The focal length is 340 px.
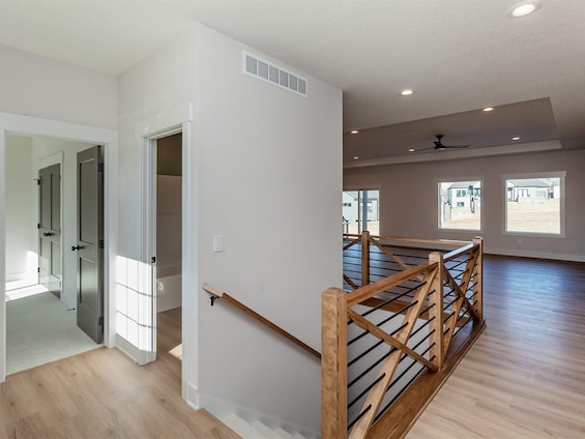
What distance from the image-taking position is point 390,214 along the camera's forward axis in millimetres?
10633

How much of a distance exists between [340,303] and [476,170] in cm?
890

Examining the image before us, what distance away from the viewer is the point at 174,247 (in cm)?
493

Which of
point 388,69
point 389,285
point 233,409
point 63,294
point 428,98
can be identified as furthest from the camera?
point 63,294

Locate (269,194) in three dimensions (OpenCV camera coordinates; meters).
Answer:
(-0.20, -0.22, 2.95)

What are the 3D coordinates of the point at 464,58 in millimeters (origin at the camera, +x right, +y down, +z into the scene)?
(1476, -1382, 2907)

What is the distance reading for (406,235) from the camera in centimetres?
1032

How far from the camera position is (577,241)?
7.80 metres

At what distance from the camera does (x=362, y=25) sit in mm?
2406

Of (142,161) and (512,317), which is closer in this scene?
(142,161)

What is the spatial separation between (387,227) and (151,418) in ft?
30.7

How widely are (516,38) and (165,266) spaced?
4600 millimetres

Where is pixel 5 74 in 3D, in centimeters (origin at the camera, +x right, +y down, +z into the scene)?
(-232, -118, 277)

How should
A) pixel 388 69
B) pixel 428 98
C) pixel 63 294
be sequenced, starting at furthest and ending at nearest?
1. pixel 63 294
2. pixel 428 98
3. pixel 388 69

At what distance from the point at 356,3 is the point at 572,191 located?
8342mm

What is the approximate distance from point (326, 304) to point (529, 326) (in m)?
3.27

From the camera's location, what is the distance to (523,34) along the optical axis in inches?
98.8

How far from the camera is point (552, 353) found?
307cm

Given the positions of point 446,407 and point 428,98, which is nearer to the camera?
point 446,407

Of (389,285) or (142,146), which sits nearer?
(389,285)

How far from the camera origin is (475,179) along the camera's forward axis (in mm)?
9096

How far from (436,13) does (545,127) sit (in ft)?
18.0

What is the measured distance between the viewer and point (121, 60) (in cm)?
303
